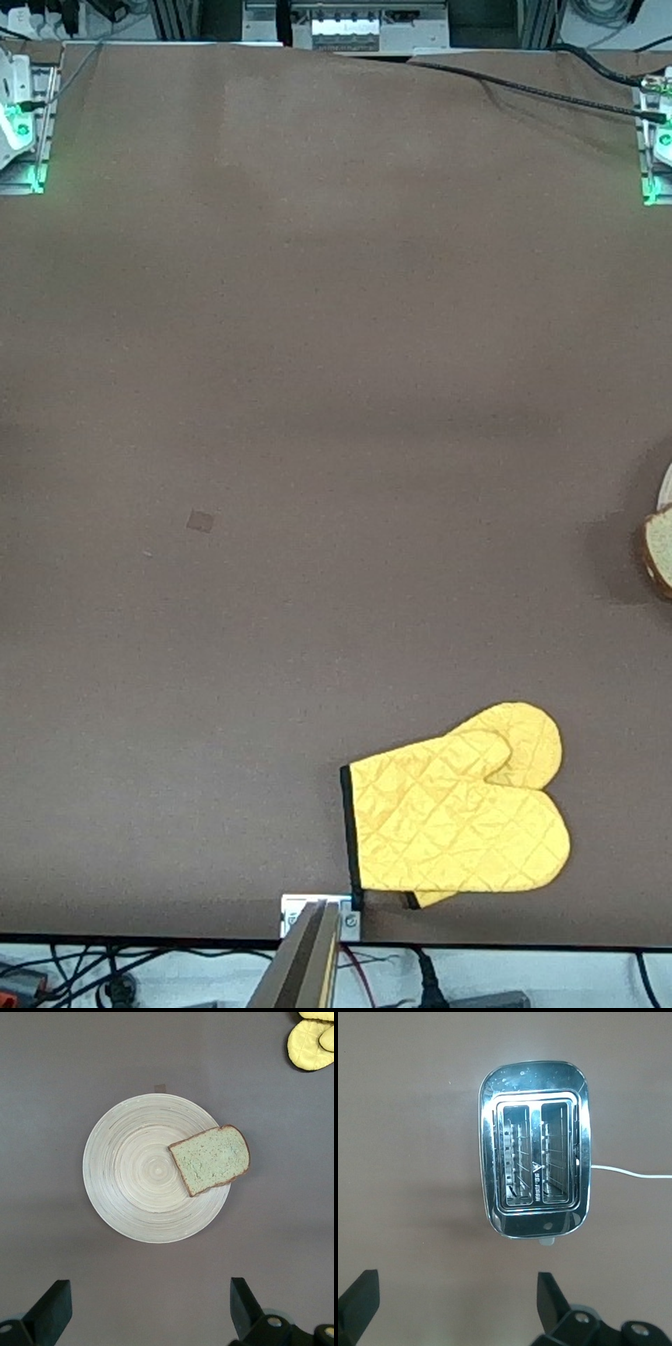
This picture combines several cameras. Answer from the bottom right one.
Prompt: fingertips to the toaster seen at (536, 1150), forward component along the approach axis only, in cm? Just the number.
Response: 22.2

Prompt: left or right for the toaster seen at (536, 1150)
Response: right

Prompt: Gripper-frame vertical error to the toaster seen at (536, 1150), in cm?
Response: up by 7.5

